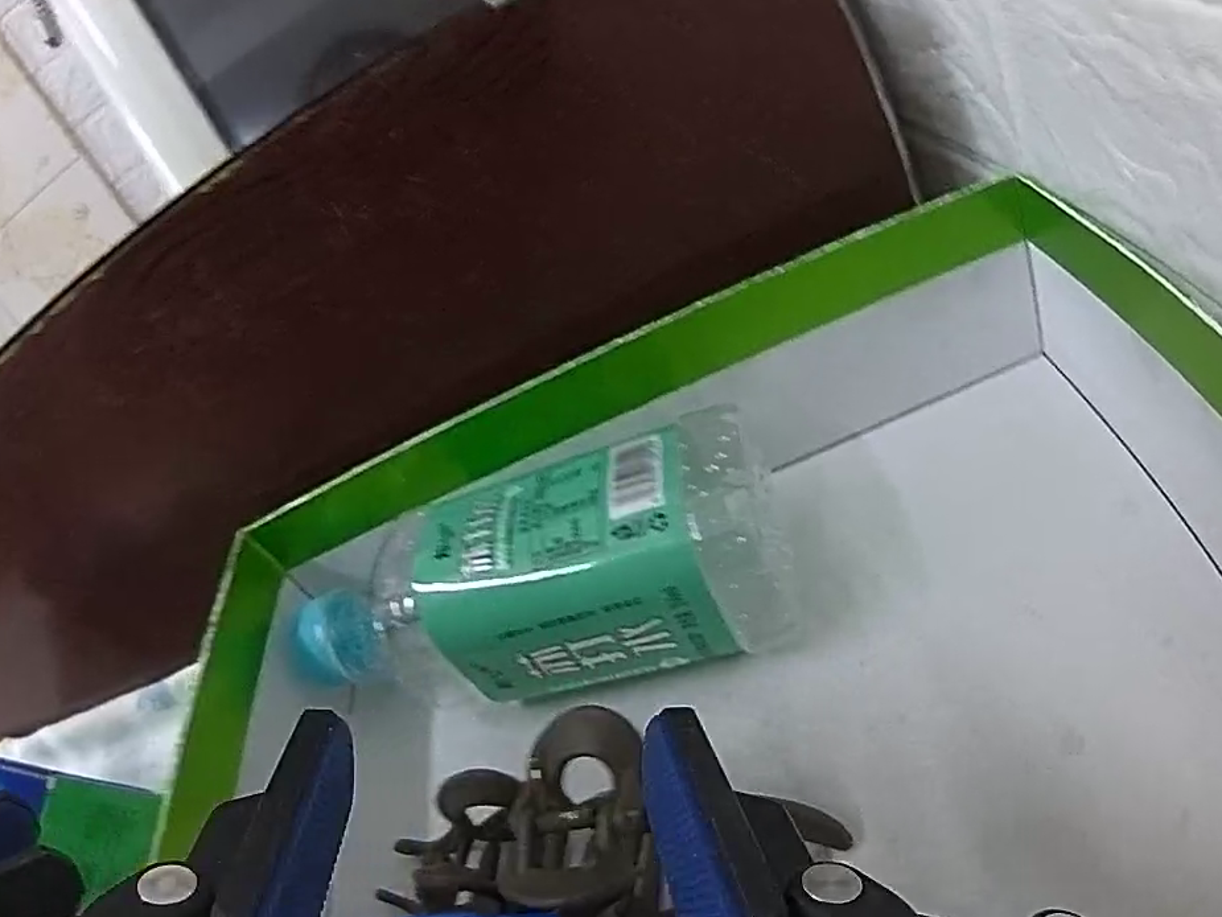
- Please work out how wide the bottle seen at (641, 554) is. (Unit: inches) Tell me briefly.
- The true width of the bottle seen at (641, 554) is 2.4 inches.
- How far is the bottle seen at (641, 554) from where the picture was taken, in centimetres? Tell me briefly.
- The bottle seen at (641, 554) has a depth from the camera of 18.7 centimetres.
